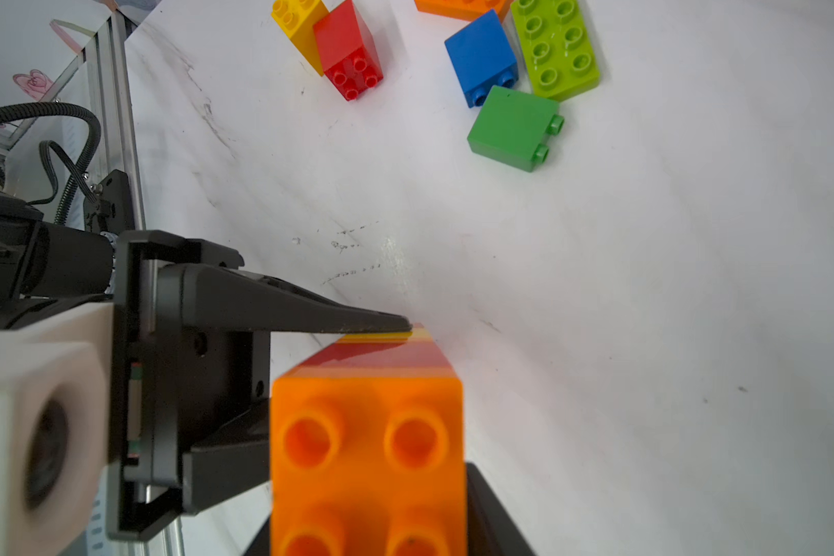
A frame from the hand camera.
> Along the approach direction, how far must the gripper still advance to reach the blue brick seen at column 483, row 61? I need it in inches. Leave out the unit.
6.6
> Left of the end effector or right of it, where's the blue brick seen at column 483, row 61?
right
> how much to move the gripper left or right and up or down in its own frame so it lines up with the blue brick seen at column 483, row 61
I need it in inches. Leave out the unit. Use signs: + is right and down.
(2.1, -4.4)
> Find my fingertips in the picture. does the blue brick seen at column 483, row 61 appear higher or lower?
higher
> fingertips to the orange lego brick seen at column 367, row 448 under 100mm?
yes
